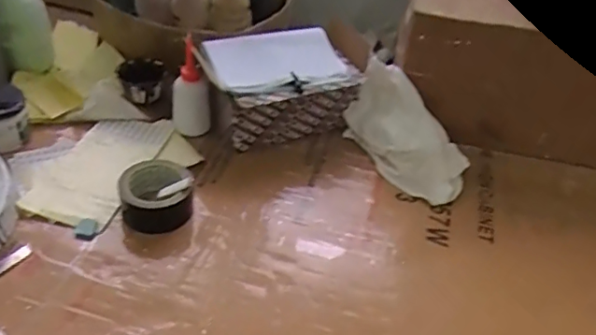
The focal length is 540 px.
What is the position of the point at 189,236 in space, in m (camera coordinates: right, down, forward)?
(-0.143, 0.090, 0.714)

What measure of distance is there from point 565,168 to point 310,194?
1.533ft

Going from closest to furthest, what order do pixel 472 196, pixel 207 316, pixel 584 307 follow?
pixel 207 316 → pixel 584 307 → pixel 472 196

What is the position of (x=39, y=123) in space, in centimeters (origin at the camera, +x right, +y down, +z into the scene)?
(-36.6, -6.3, 77.0)

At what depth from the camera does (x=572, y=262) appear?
755mm

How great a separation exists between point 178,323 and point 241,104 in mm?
303

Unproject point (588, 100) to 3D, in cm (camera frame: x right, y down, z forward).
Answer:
(44.9, -10.3, 84.1)

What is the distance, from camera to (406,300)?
659 millimetres

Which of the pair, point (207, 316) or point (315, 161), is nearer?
point (207, 316)

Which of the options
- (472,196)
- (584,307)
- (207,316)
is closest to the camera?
(207,316)

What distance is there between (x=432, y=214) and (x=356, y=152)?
0.163 m

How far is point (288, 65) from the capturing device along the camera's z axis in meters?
0.816

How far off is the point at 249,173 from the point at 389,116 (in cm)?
23.5

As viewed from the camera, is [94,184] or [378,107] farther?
[378,107]

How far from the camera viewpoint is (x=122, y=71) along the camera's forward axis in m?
0.818

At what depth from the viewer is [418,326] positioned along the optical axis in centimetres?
63.6

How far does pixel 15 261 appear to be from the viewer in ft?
2.094

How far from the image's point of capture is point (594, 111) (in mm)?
847

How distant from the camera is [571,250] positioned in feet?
2.531

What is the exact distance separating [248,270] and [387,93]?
14.36 inches

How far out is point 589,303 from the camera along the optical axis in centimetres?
70.5

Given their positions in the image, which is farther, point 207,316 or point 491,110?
point 491,110

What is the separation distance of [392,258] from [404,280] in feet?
0.116
